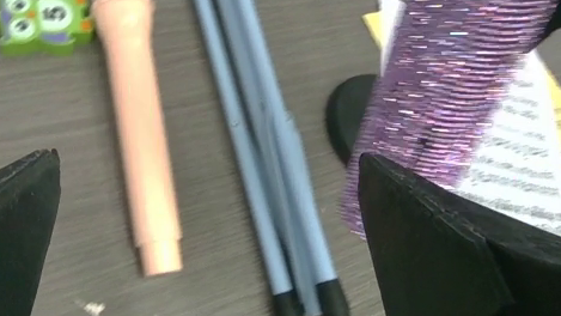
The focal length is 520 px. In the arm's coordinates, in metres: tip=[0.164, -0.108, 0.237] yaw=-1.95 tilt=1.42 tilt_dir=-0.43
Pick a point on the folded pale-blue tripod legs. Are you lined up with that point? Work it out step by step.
Folded pale-blue tripod legs: pixel (254, 146)
Spot straight below the gripper: (94, 298)
Offset right in the image ~ 0.107 m
Offset up in the image ~ 0.117 m
Image right, in the arm's axes = (cos(yaw), sin(yaw)) = (cos(-1.95), sin(-1.95)) = (-0.370, -0.929)
Image up, in the arm's axes = (-sin(yaw), cos(yaw)) = (0.929, -0.370)
Move = offset right * image right + offset up * image up = 0.107 * (-0.370, -0.929) + 0.117 * (0.929, -0.370) = (0.069, -0.143) m
Goal = tip + move = (0.164, -0.108) + (0.069, -0.143) = (0.233, -0.251) m
Distance to move = sqrt(0.069**2 + (-0.143)**2) = 0.159 m
Lined up (within 0.02 m)? 0.159 >= 0.02, so no
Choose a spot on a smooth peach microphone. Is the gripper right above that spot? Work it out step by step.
Smooth peach microphone: pixel (139, 135)
Spot straight below the gripper: (94, 298)
Offset right in the image ~ 0.014 m
Offset up in the image ~ 0.102 m
Image right, in the arm's axes = (cos(yaw), sin(yaw)) = (cos(-1.95), sin(-1.95)) = (-0.370, -0.929)
Image up, in the arm's axes = (-sin(yaw), cos(yaw)) = (0.929, -0.370)
Move = offset right * image right + offset up * image up = 0.014 * (-0.370, -0.929) + 0.102 * (0.929, -0.370) = (0.090, -0.051) m
Goal = tip + move = (0.164, -0.108) + (0.090, -0.051) = (0.254, -0.159) m
Distance to move = sqrt(0.090**2 + (-0.051)**2) = 0.103 m
Lined up (within 0.02 m)? 0.103 >= 0.02, so no
